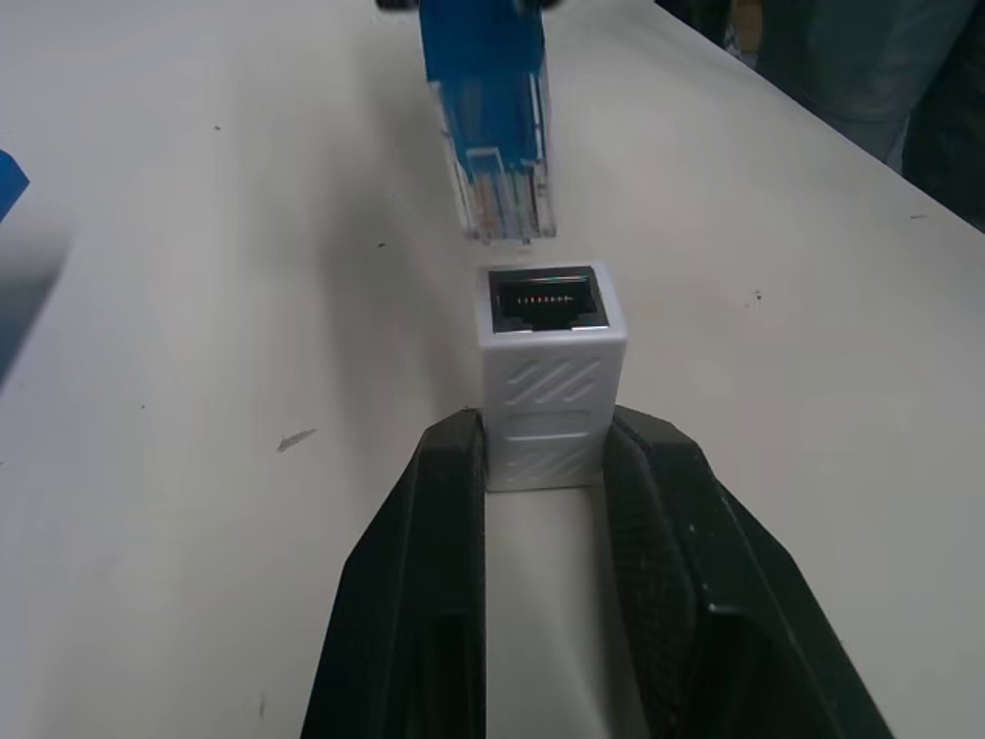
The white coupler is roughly 2.0 cm across.
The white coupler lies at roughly 8.7 cm from the camera.
